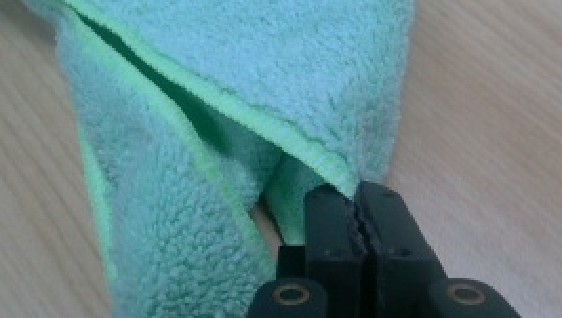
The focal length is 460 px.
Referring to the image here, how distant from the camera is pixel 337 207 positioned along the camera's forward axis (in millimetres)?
91

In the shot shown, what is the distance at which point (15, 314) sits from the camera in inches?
5.20

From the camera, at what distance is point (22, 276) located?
0.453 ft

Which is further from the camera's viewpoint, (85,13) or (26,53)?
(26,53)

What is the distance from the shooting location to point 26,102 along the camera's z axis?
17.5cm

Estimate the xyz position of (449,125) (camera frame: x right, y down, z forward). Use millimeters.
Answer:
(51, -10, 136)

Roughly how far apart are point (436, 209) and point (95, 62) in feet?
0.345

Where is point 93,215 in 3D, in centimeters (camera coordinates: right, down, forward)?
(-5.7, 1.8, 14.3)

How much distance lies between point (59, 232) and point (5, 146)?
0.045 m

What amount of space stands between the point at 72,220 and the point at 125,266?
57mm

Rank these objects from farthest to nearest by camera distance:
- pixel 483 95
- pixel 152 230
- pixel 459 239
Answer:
pixel 483 95 > pixel 459 239 > pixel 152 230

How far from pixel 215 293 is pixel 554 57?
0.126 metres

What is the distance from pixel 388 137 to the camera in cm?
13.3

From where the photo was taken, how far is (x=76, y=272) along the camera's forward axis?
0.135 meters

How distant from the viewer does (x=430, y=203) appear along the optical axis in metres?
0.125

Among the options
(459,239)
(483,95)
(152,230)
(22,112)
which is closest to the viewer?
(152,230)

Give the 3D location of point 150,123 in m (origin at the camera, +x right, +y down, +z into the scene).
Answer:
(-0.030, -0.008, 0.109)

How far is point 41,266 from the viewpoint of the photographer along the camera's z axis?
0.454 ft

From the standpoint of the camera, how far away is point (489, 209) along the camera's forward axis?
12.1 cm

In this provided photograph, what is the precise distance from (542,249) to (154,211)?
9.6cm

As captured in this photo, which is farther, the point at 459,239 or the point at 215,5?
the point at 215,5

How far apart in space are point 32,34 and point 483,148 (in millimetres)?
176

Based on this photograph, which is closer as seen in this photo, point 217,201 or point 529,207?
point 217,201
